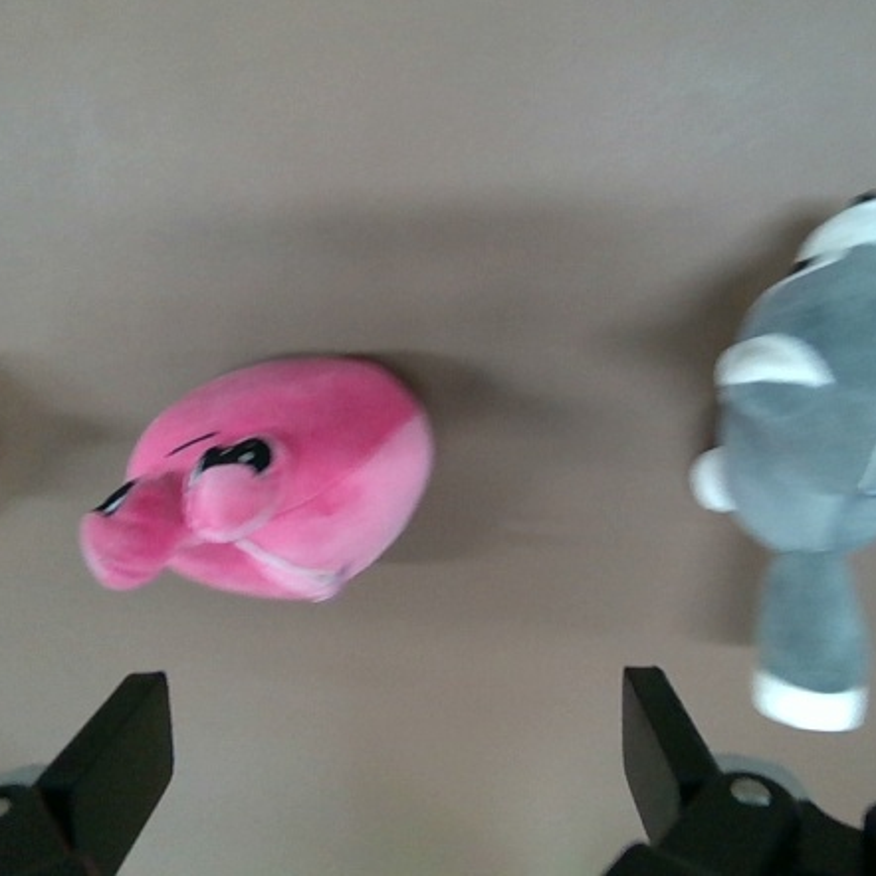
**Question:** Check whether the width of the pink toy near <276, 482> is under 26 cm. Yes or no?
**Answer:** yes

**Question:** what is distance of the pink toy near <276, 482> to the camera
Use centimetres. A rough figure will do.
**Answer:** about 37 cm

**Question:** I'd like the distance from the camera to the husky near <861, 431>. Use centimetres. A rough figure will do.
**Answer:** about 32 cm

